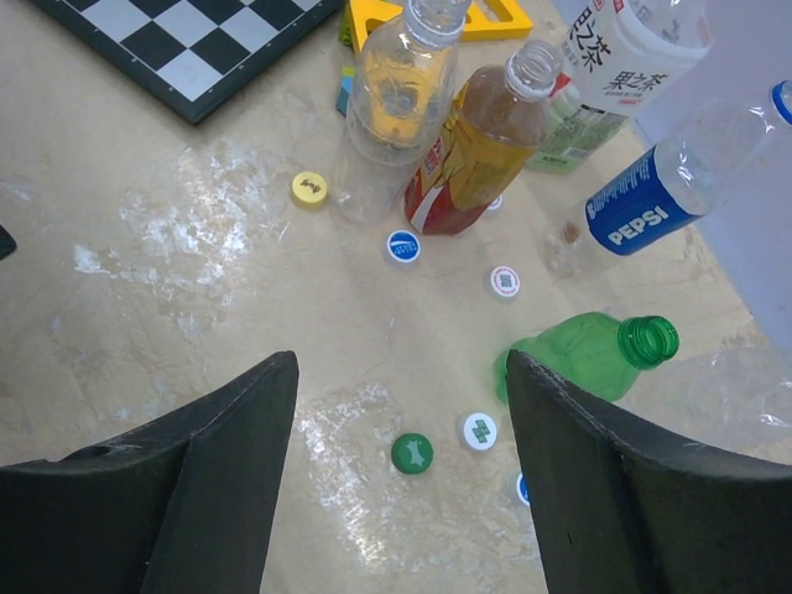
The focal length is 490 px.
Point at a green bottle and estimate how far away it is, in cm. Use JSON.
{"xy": [598, 352], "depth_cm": 30.2}
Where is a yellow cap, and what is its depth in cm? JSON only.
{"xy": [309, 186], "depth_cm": 39.8}
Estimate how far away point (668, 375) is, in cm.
46.8
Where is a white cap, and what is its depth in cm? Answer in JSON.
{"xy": [477, 427], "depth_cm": 38.0}
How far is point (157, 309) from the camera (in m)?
0.345
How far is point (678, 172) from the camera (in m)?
0.326
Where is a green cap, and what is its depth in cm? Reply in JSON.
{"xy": [411, 452], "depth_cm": 35.8}
